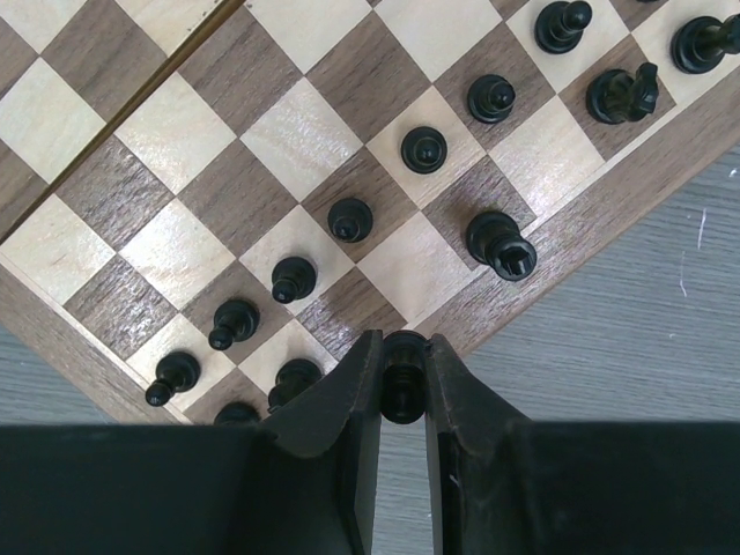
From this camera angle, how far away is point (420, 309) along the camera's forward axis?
188 mm

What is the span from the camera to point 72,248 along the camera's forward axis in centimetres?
18.7

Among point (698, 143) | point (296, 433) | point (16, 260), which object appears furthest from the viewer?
point (16, 260)

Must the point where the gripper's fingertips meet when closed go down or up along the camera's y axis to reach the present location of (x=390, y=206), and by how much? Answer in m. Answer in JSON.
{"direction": "up", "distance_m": 0.045}

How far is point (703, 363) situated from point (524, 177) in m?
0.129

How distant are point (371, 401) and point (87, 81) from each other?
5.82 inches

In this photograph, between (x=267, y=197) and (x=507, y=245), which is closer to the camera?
(x=507, y=245)

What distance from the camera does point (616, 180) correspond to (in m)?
0.172

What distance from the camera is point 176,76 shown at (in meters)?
0.170

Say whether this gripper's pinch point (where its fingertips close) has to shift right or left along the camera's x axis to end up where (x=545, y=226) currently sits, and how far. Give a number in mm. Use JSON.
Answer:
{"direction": "right", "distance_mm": 54}

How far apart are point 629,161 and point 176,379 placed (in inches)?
7.16

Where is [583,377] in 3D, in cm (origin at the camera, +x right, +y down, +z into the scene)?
(9.7, 4.5, 21.9)

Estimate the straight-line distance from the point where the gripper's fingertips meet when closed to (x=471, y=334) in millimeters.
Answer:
50

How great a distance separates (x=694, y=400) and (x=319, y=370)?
0.173 m

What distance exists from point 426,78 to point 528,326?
112 millimetres

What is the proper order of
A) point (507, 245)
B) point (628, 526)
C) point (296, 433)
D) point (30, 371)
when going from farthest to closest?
point (30, 371) → point (507, 245) → point (296, 433) → point (628, 526)

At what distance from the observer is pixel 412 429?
22.9 centimetres

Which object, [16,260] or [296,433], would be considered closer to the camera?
[296,433]

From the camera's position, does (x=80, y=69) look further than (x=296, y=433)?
Yes

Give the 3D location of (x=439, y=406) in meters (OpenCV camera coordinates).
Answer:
(0.013, 0.023, 0.089)

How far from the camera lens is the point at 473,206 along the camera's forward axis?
0.581ft

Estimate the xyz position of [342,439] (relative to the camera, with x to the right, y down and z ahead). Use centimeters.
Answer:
(-0.4, 2.3, 7.2)

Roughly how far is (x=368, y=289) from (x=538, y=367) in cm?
9.0

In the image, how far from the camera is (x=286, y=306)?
0.189m

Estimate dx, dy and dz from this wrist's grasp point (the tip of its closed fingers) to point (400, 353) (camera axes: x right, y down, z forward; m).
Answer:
(0.000, 0.003, 0.001)

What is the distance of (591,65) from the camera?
163 mm

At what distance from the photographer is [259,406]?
0.200 meters
